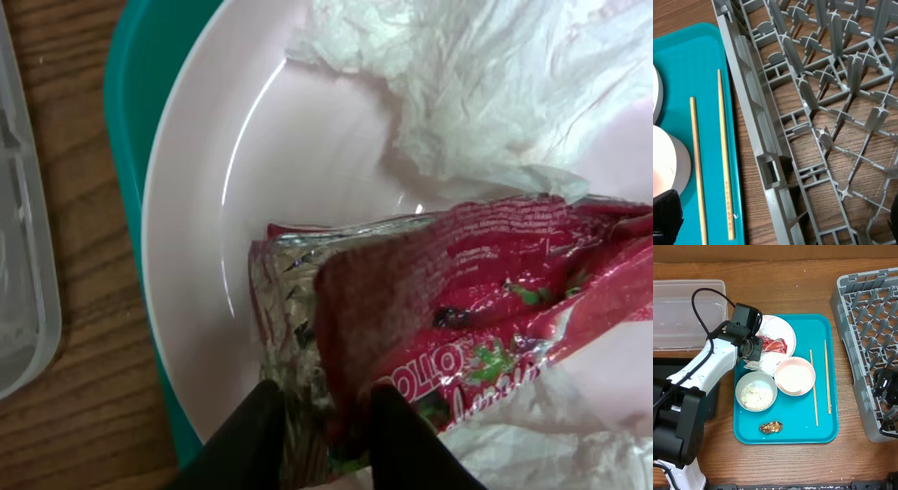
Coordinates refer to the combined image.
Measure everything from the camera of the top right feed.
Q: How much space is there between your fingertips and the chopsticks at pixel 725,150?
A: About 222 mm.
